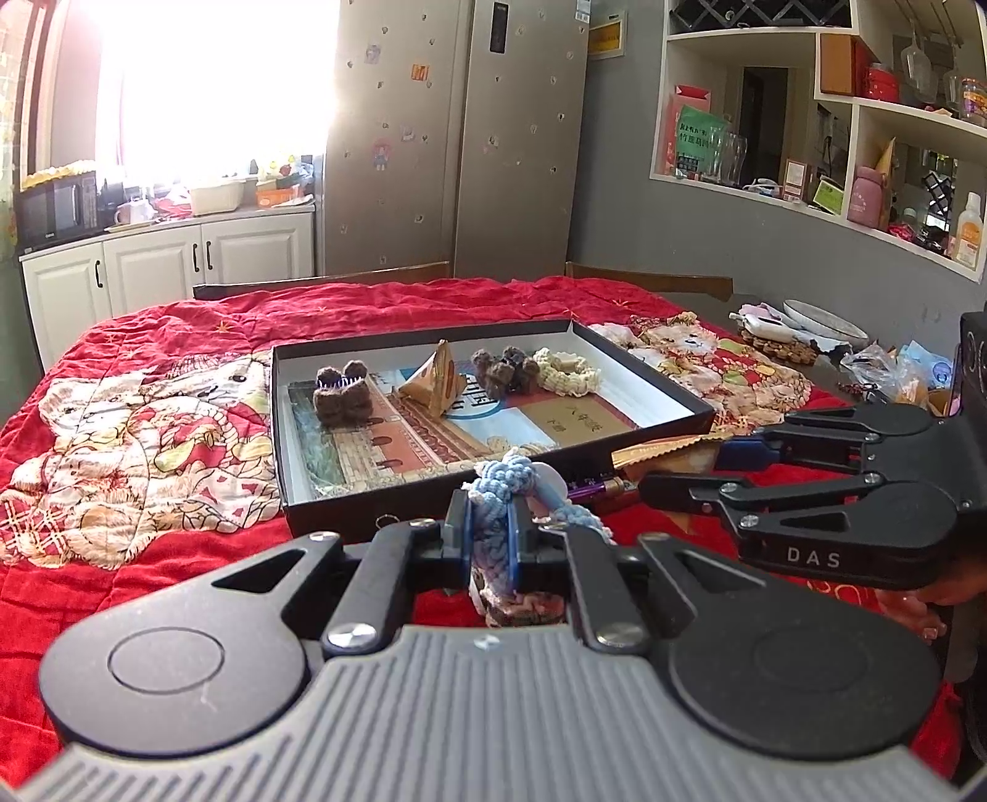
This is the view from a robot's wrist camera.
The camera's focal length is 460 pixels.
Estimate how far from the lens the brown fuzzy hair clip at 340,399 is. Give it in centimetres. Answer in JSON. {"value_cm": 32.6}
Does the brown fuzzy hair clip at 340,399 measure wider than 2.8 centimetres across? Answer in JSON. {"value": true}
Between the brown fuzzy hair clip at 340,399 and the fridge at 454,143, how far is it (centimetres)? Answer in JSON. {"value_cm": 131.6}
